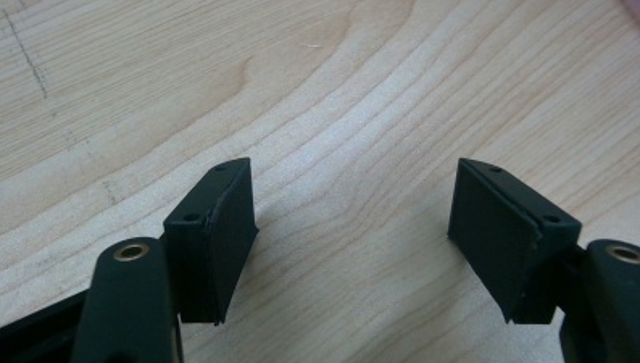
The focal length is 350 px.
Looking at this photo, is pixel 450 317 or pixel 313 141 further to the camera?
pixel 313 141

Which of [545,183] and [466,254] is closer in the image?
[466,254]

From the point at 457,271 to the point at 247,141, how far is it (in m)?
0.085

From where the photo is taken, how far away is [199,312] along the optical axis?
74 mm

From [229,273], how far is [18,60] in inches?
5.56

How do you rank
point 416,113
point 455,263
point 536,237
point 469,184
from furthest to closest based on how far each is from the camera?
point 416,113
point 455,263
point 469,184
point 536,237

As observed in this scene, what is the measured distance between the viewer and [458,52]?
0.147 meters

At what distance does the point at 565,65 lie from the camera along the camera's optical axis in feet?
0.471

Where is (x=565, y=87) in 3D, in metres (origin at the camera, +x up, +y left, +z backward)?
(0.038, -0.099, -0.139)

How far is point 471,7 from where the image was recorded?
15.8 centimetres

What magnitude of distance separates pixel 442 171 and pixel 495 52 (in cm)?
6.4

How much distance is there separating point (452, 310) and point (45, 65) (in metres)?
0.180

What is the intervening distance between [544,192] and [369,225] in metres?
0.063

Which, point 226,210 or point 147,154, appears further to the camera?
point 147,154

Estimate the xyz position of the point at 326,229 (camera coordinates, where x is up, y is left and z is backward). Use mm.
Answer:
(-16, -2, -115)

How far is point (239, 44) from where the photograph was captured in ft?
0.491

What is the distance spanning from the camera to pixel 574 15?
15.4cm

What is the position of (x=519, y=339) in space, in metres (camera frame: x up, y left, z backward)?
(-0.046, -0.059, -0.101)

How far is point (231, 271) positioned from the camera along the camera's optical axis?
8.0 centimetres

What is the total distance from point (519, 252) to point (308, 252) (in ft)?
0.201

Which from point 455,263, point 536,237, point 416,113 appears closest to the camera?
point 536,237

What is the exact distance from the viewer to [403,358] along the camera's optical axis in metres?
0.099

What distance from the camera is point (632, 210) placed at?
117 mm
